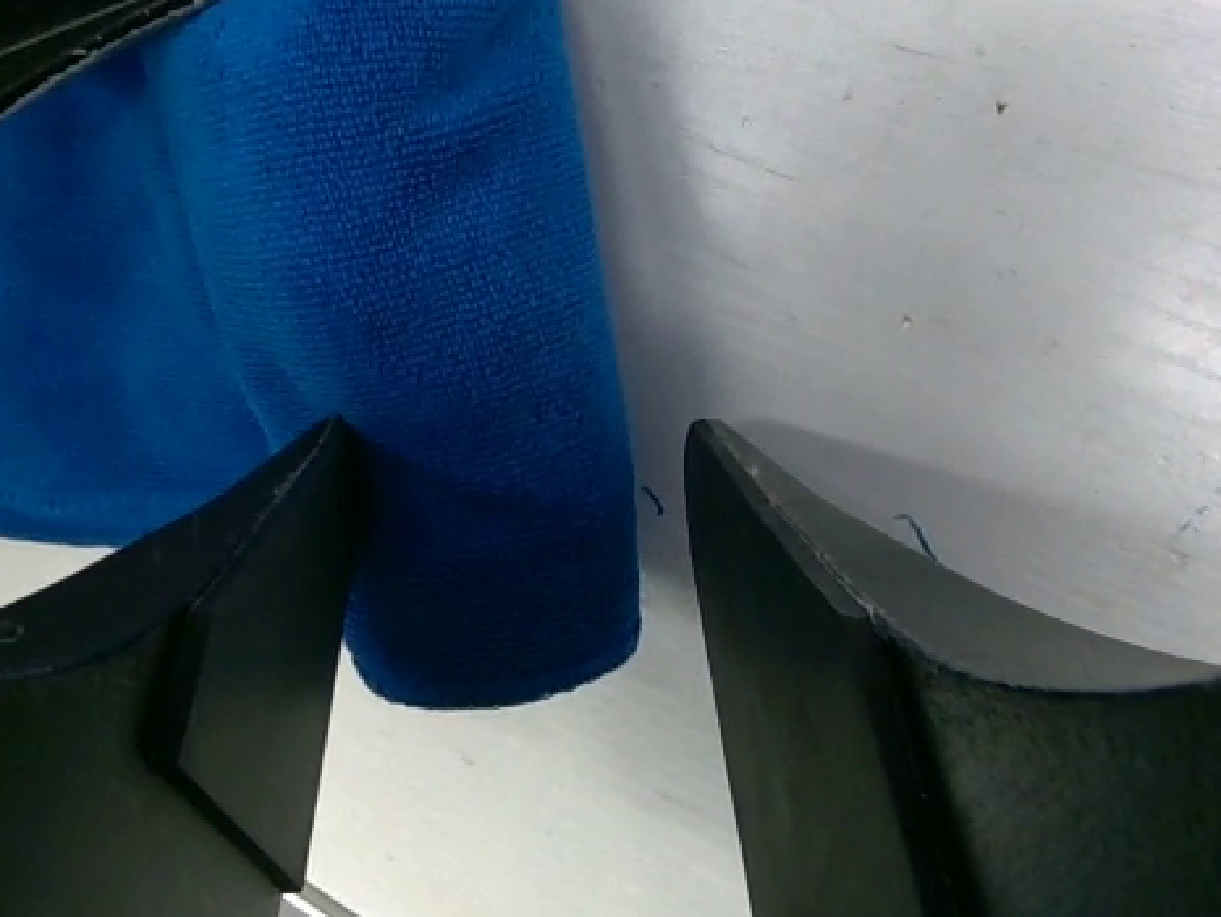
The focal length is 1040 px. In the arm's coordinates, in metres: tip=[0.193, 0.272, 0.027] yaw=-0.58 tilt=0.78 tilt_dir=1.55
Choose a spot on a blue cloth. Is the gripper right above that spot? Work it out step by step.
Blue cloth: pixel (310, 210)
Where the gripper would land: (522, 444)
Error right in the image ≈ -0.017 m
Error up in the image ≈ 0.035 m
Image right, in the arm's axes = (cos(yaw), sin(yaw)) = (cos(-0.58), sin(-0.58)) = (0.836, -0.548)
Image up, in the arm's axes = (-sin(yaw), cos(yaw)) = (0.548, 0.836)
Move = error right · image right + error up · image up = -0.017 · (0.836, -0.548) + 0.035 · (0.548, 0.836) = (0.005, 0.039) m
Target = tip + move = (0.193, 0.272) + (0.005, 0.039) = (0.198, 0.311) m
Length of the move = √(0.005² + 0.039²) = 0.039 m
Lined up (within 0.02 m)? 0.039 ≥ 0.02, so no
